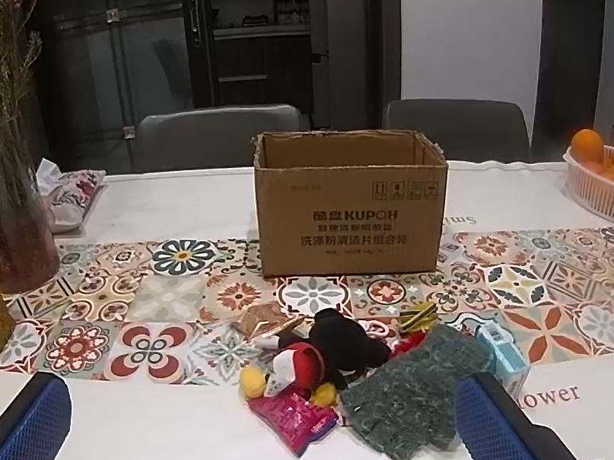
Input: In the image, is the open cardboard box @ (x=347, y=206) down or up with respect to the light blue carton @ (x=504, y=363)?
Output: up
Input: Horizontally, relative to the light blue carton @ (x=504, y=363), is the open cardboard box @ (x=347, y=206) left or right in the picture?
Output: left
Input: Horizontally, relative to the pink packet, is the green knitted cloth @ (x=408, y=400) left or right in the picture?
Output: right
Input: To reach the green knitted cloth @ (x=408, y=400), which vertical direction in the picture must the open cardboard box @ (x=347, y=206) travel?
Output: down
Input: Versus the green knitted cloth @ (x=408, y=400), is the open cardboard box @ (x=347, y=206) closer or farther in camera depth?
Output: farther
